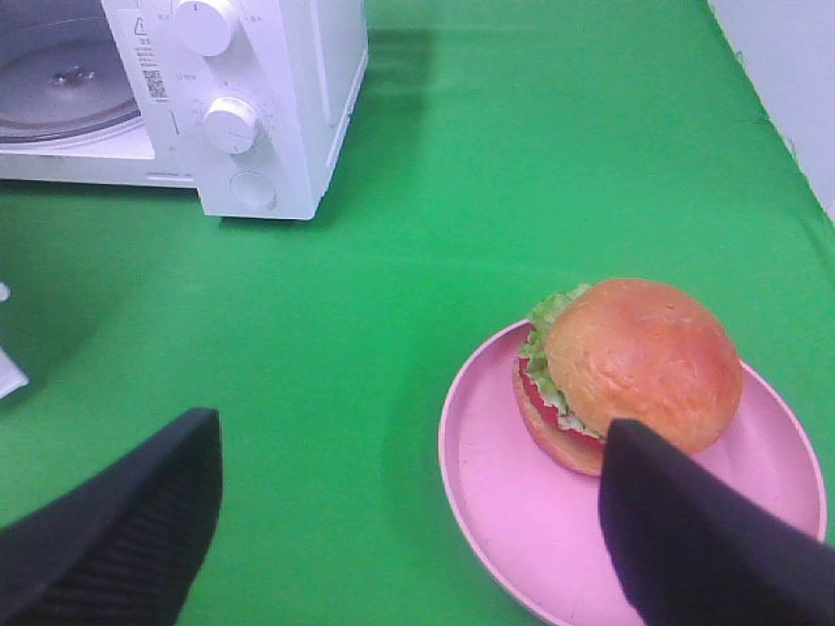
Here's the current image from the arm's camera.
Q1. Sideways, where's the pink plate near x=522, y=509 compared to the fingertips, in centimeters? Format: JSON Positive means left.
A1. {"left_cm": -6.2}

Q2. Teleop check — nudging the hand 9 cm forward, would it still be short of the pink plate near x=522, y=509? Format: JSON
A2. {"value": true}

